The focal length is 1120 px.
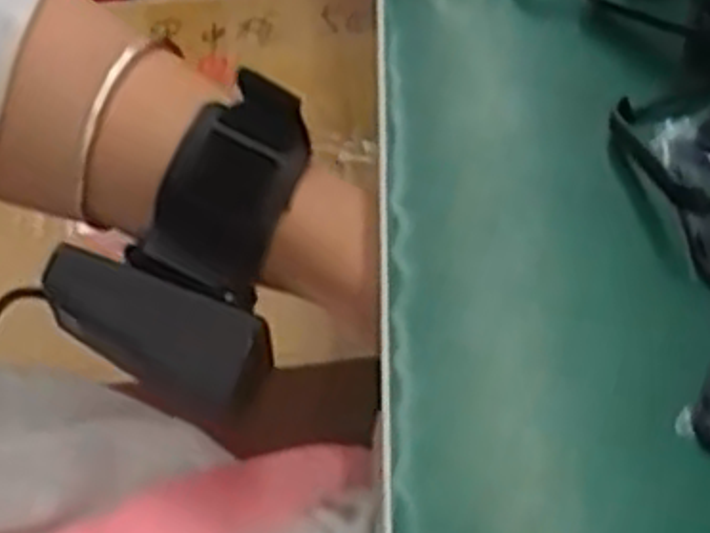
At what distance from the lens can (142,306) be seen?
327mm

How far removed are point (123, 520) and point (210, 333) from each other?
0.072 m

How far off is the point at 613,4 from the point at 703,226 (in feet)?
0.245

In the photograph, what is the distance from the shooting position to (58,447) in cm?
36.5

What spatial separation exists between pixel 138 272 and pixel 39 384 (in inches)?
2.87

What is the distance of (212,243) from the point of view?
32.8cm

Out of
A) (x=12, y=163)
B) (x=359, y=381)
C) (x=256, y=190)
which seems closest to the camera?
(x=256, y=190)

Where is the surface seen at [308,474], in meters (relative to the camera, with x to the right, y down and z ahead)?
(-0.016, 0.072, 0.387)

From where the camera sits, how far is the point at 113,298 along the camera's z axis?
328mm

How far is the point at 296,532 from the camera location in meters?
0.360

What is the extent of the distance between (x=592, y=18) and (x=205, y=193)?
0.382 ft

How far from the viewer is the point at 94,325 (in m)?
0.333

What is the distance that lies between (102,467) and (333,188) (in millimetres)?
123

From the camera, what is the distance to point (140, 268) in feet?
1.095

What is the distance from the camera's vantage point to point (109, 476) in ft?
1.197

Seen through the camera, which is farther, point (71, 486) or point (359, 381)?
point (359, 381)

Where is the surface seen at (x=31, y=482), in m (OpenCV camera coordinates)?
(-0.102, 0.068, 0.355)

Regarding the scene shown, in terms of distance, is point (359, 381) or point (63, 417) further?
point (359, 381)

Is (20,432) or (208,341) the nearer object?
(208,341)

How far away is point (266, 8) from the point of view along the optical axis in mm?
826

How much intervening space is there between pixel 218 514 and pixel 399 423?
0.163 m

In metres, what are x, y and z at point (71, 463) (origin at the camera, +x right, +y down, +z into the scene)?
(-0.092, 0.064, 0.363)

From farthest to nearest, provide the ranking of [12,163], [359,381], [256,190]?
[359,381] → [12,163] → [256,190]
